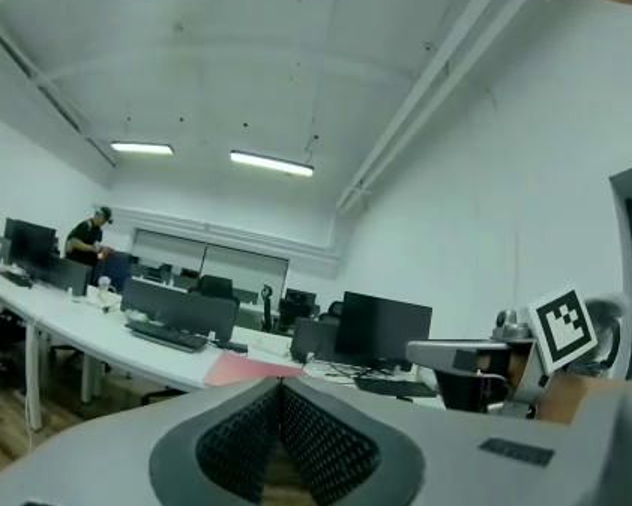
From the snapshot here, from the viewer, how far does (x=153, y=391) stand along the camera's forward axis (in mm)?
1503

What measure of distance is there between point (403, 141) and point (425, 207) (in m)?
0.716

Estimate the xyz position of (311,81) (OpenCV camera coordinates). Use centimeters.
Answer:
(0.7, -198.4, 231.1)

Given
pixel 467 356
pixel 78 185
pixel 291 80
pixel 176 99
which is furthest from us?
pixel 78 185

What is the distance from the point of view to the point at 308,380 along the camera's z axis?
0.100m

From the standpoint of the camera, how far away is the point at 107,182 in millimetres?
3752

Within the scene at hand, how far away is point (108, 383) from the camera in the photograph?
4.230 ft

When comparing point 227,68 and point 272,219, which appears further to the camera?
point 272,219

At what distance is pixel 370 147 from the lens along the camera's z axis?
326.1cm

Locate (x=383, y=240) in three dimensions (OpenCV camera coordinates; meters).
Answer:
(0.873, -0.158, 2.929)

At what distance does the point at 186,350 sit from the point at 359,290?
8.978ft

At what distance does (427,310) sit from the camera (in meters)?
1.388

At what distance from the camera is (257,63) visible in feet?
6.890

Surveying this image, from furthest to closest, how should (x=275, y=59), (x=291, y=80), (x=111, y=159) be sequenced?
(x=111, y=159)
(x=291, y=80)
(x=275, y=59)

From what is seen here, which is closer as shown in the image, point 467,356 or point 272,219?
point 467,356

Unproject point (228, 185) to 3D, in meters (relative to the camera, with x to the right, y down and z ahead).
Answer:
(-1.681, -1.359, 4.159)

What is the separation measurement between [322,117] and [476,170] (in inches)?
83.19

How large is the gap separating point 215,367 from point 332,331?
0.724m

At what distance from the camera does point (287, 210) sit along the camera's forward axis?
4.227 meters

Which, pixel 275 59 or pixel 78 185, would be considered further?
pixel 78 185

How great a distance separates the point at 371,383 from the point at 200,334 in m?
1.024

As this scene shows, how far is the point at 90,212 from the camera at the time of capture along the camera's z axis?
3.349 meters

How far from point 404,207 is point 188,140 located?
3.658 meters
